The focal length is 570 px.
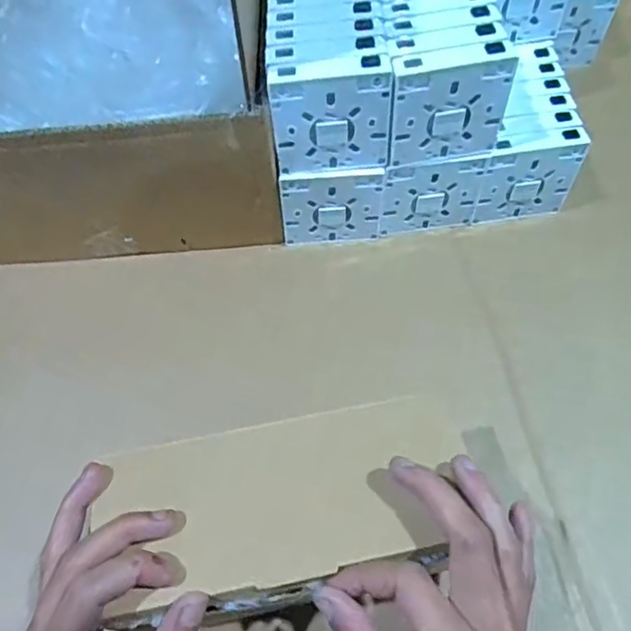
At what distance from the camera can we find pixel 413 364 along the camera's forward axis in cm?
47.9

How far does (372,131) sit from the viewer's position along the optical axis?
0.43 meters

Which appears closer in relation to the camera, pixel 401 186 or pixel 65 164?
pixel 65 164

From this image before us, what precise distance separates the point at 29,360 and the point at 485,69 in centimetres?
42.6

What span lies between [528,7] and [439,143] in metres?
0.17

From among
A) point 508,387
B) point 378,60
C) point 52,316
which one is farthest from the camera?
point 52,316

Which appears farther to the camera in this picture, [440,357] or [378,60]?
[440,357]

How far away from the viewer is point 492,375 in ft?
1.51

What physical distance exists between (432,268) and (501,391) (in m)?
0.13

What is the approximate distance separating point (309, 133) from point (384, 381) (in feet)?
0.68

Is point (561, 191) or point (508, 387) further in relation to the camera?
point (561, 191)

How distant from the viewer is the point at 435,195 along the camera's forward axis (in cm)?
50.1

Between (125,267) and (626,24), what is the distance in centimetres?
64.7

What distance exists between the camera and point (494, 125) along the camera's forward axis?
1.464ft

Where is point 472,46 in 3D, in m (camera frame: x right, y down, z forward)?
(0.109, -0.186, 0.397)

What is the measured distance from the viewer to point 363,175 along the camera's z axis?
469 mm

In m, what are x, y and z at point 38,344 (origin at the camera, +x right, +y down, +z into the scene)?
(-0.237, 0.025, 0.491)

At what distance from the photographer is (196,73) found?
1.625ft

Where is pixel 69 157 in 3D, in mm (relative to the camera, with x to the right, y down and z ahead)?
(-182, -117, 426)

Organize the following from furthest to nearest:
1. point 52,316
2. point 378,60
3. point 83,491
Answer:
point 52,316, point 378,60, point 83,491

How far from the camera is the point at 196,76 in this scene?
49.3cm

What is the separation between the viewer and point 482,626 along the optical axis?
10.15 inches

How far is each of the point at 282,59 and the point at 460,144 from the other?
153 millimetres
